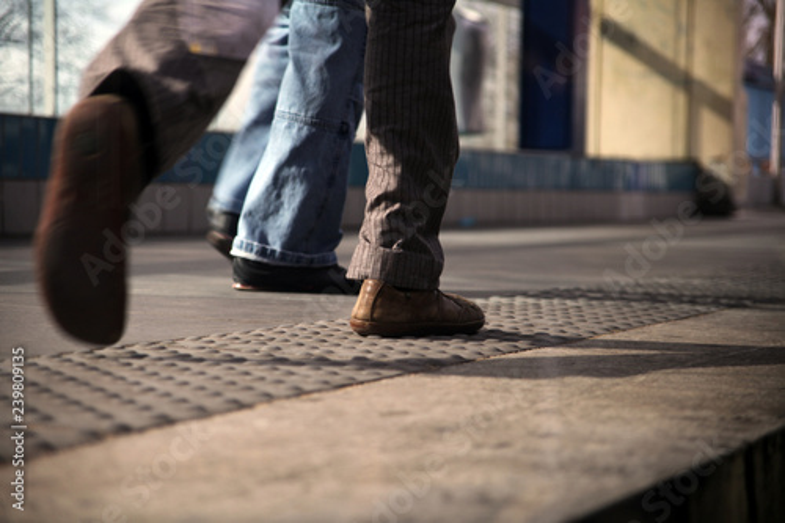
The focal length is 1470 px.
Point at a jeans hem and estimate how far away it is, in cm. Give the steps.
Position in the image: (280, 255)
Opposite edges: (233, 248), (336, 263)
Apparent span = sqrt((336 - 233)^2 + (263 - 248)^2) = 104 px
Physical span: about 18.5 cm
Distance from the camera = focal length * physical span / apparent span = 1470 * 18.5 / 104 = 261.5 cm
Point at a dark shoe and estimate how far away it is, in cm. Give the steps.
Position in the image: (88, 219)
Opposite edges: (79, 338), (101, 96)
Apparent span = sqrt((101 - 79)^2 + (338 - 96)^2) = 243 px
Physical span: about 29.2 cm
Distance from the camera = focal length * physical span / apparent span = 1470 * 29.2 / 243 = 176.6 cm
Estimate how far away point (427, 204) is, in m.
2.108
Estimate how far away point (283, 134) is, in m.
2.553
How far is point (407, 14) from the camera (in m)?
2.099
